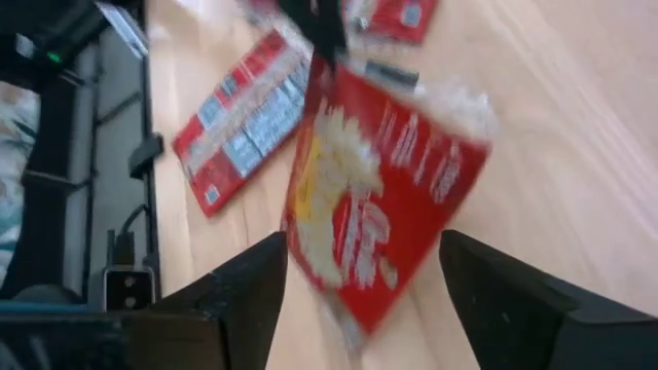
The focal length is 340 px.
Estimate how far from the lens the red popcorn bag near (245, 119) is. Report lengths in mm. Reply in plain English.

From the viewpoint of this photo, the red popcorn bag near (245, 119) is 295 millimeters away.

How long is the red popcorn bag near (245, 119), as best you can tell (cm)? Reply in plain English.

The real-world length of the red popcorn bag near (245, 119) comes to approximately 15.8 centimeters.

